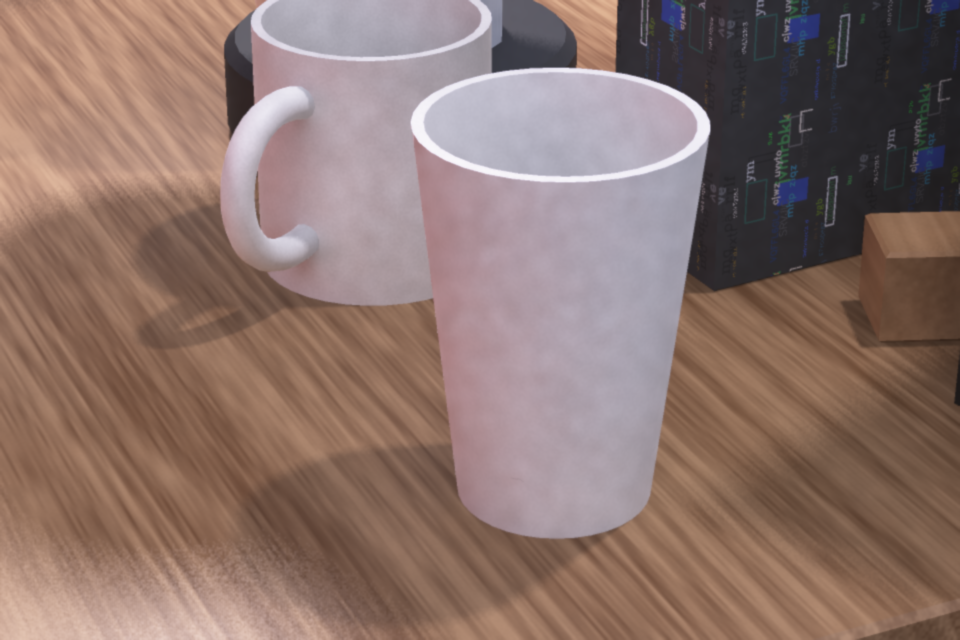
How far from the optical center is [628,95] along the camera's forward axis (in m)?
0.601

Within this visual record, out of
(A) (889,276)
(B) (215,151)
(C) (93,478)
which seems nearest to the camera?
(C) (93,478)

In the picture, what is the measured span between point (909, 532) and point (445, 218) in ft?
0.488

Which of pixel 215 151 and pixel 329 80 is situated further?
pixel 215 151

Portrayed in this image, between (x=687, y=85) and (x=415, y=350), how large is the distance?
0.118m

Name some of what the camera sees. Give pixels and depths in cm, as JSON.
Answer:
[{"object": "mug", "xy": [344, 141], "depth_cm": 69.3}]

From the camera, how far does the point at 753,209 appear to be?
2.360 ft

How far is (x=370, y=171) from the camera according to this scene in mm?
697

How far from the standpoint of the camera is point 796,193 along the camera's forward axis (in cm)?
72.5

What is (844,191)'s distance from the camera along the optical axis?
2.410ft

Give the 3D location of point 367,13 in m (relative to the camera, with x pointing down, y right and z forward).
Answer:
(-0.099, -0.036, 0.748)

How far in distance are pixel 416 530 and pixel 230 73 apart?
265mm

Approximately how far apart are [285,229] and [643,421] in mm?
172

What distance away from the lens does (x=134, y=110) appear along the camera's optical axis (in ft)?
2.819

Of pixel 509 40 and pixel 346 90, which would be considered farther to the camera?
pixel 509 40

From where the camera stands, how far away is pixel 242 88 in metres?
0.808

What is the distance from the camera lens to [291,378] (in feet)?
2.217

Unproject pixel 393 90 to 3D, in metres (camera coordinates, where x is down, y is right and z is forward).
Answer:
(-0.068, -0.025, 0.686)
